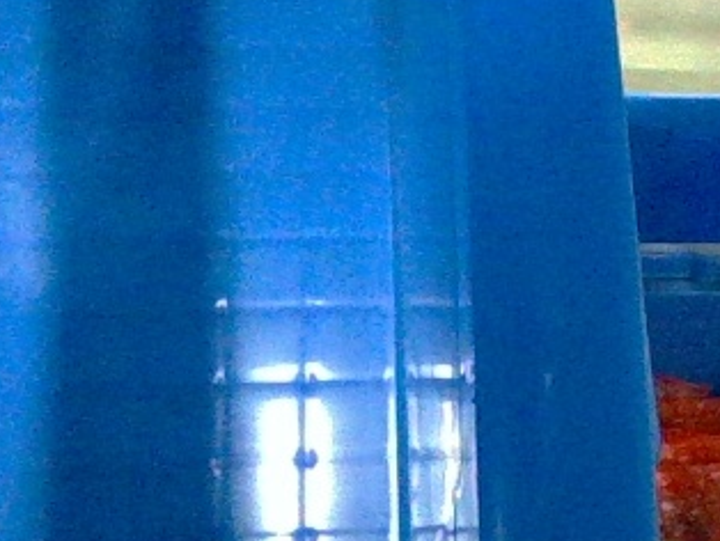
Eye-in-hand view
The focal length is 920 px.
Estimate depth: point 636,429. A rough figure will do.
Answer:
Approximately 3 in
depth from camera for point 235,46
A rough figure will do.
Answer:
Approximately 11 in
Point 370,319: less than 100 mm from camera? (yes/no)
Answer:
No
